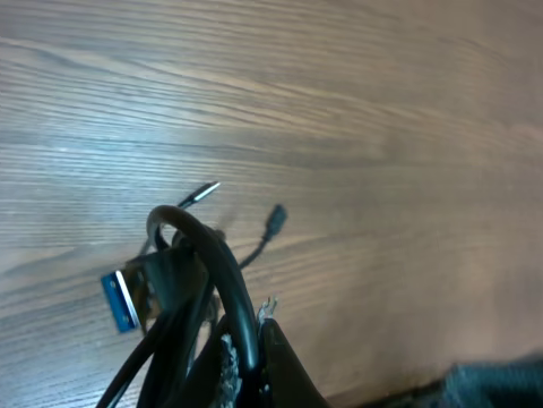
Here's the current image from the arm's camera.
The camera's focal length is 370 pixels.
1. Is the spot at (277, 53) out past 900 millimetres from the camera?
no
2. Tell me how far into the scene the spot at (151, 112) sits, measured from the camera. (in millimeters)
327 millimetres
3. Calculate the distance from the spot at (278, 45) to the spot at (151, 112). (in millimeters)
162 millimetres
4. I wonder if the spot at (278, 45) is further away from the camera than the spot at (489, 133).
no
